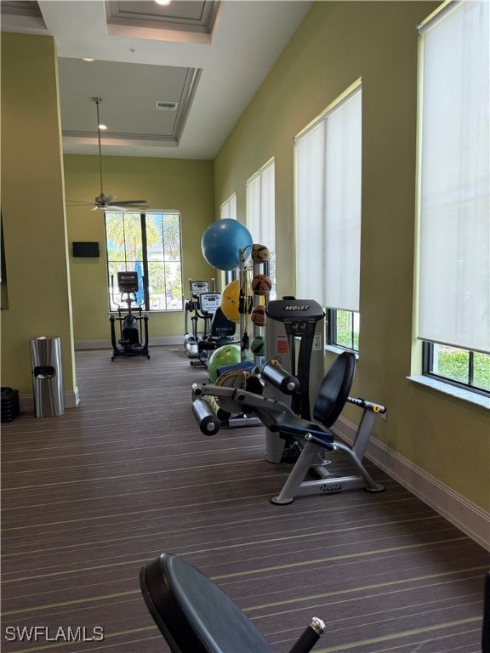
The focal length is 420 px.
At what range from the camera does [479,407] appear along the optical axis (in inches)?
85.0

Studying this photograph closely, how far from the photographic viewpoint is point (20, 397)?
468 centimetres

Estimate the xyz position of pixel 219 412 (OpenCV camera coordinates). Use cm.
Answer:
(-22, 76, 368)

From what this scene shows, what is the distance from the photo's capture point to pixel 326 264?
394cm

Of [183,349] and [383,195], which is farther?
[183,349]

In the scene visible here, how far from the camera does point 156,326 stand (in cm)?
931

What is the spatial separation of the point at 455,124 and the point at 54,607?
123 inches

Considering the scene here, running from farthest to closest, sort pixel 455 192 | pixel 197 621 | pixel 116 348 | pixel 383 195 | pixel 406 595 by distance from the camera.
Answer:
pixel 116 348 → pixel 383 195 → pixel 455 192 → pixel 406 595 → pixel 197 621

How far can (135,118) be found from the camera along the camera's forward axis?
283 inches

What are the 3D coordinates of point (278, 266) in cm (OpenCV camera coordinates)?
(42, -75, 523)

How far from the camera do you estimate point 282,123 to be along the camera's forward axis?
4.86 m

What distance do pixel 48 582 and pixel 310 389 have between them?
6.67ft

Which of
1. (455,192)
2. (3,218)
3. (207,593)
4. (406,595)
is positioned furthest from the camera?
(3,218)

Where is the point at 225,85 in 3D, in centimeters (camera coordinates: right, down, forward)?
(-26, -323, 558)

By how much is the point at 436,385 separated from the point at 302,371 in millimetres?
987

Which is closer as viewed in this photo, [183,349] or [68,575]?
[68,575]

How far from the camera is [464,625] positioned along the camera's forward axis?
1705 mm

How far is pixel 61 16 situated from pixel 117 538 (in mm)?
4651

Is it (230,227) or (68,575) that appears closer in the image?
(68,575)

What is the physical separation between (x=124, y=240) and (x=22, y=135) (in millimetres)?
4619

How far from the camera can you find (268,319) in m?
3.19

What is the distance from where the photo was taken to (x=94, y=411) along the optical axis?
4664mm

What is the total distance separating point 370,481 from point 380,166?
219 cm
